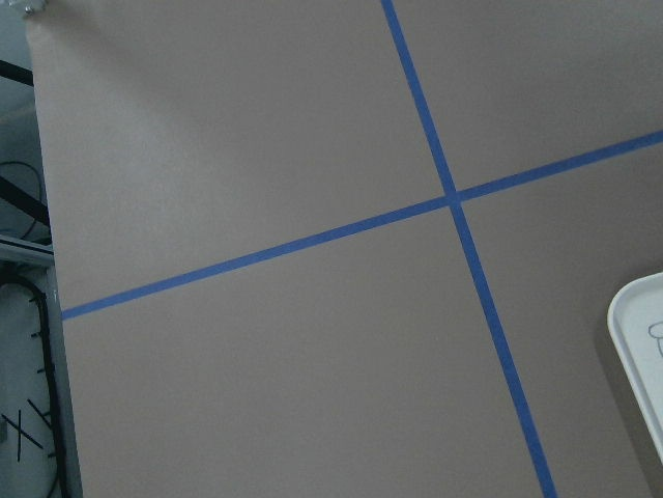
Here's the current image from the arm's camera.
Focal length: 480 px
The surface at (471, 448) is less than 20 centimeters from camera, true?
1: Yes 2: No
2
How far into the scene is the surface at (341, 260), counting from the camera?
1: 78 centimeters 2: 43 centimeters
2
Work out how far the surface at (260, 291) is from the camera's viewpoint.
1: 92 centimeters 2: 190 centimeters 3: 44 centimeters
3
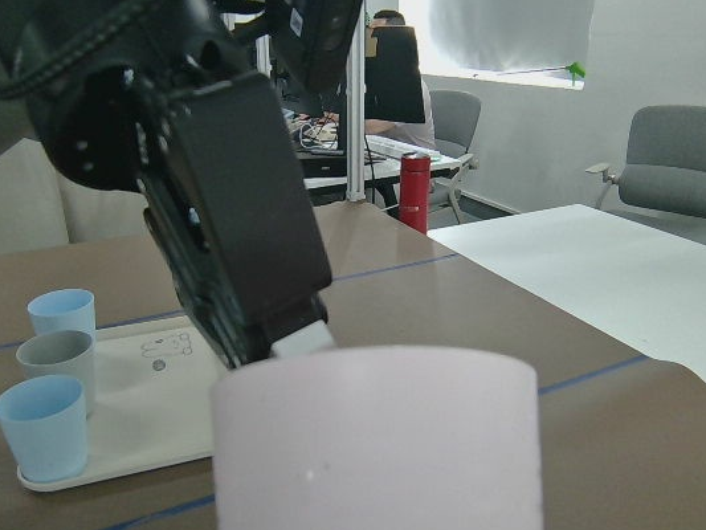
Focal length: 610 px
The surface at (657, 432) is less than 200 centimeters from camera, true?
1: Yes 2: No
1
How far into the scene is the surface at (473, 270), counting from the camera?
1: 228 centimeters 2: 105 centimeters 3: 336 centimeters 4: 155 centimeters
2
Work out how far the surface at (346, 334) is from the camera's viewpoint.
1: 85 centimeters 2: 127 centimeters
1
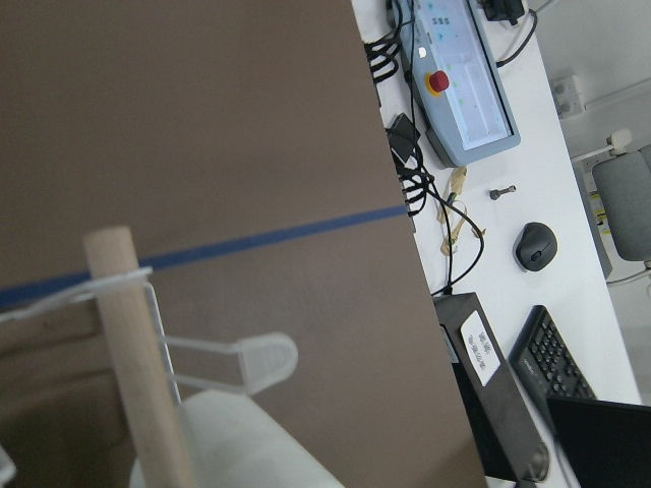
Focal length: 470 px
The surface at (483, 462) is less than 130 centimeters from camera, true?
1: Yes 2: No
1
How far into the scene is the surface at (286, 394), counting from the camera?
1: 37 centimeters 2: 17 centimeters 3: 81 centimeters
1
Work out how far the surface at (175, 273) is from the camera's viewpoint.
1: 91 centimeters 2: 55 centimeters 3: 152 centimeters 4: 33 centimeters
4
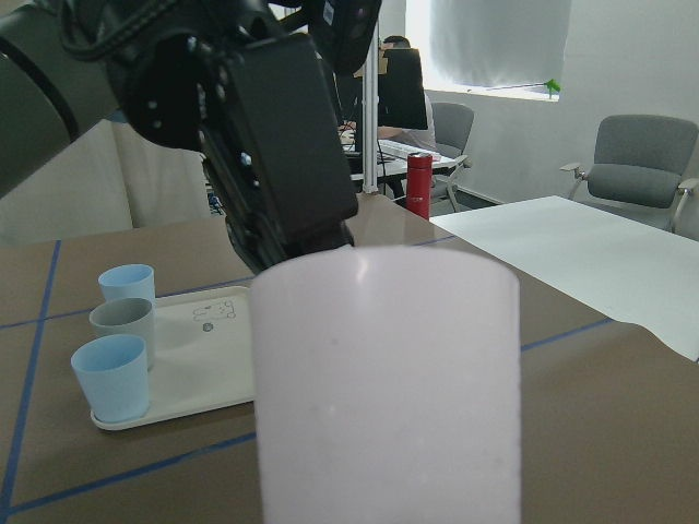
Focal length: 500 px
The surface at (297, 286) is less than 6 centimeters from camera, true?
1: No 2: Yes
1
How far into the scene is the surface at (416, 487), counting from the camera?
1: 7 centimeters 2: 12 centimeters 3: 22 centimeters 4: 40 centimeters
2
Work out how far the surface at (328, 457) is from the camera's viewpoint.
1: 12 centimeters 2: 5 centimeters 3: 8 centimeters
1
